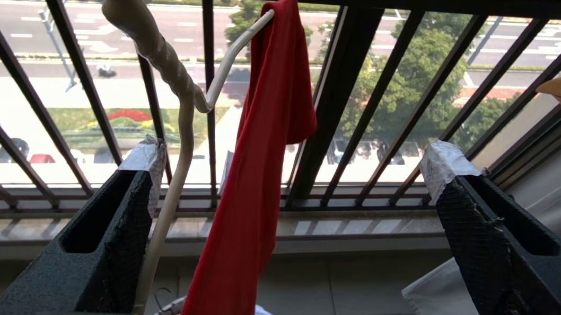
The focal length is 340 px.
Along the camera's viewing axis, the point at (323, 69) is 78 cm out.
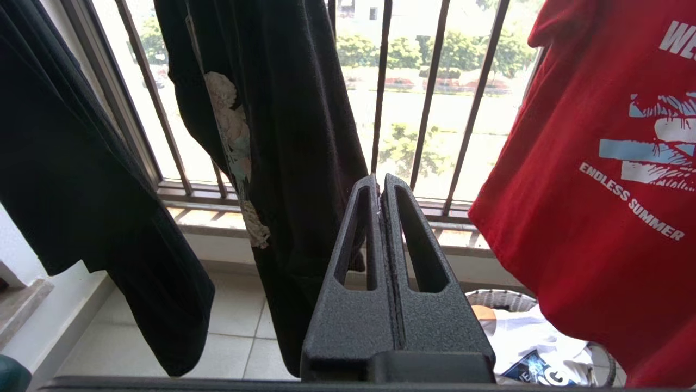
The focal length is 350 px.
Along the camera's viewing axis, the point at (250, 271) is 137 cm out.
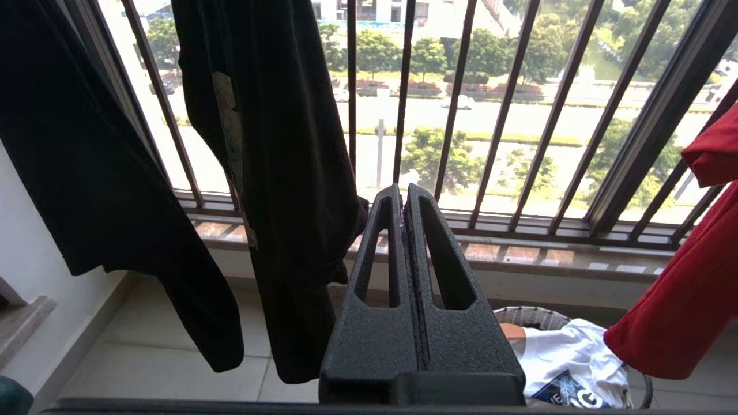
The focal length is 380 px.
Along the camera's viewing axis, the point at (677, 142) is 99 cm out.
